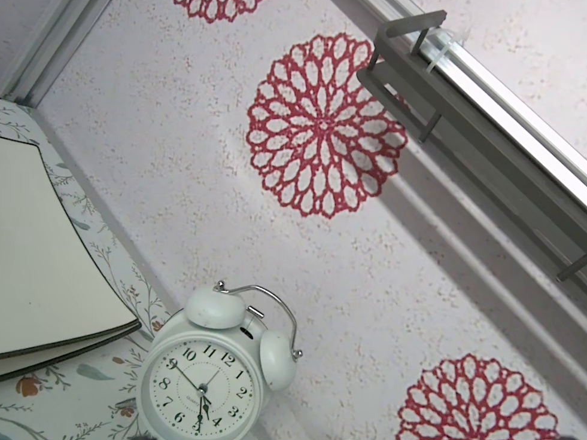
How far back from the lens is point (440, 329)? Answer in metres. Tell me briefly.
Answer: Point (440, 329) sits 0.420 m from the camera.
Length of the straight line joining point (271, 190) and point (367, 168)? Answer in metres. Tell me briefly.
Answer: The 3D distance between point (271, 190) and point (367, 168) comes to 0.126 m.
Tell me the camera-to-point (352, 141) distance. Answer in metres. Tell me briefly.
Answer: Measured from the camera, point (352, 141) is 0.475 m away.
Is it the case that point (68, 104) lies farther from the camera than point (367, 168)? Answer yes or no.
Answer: yes
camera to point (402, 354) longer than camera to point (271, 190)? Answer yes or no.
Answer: no
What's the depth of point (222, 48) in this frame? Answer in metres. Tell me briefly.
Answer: The depth of point (222, 48) is 0.556 m.
